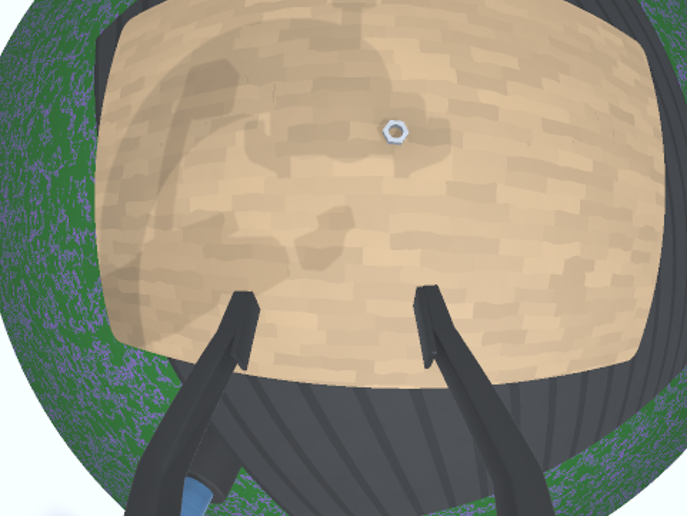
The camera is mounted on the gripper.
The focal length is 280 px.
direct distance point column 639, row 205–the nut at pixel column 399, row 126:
10.5 inches
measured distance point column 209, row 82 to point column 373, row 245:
7.9 inches
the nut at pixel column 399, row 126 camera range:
7.1 inches
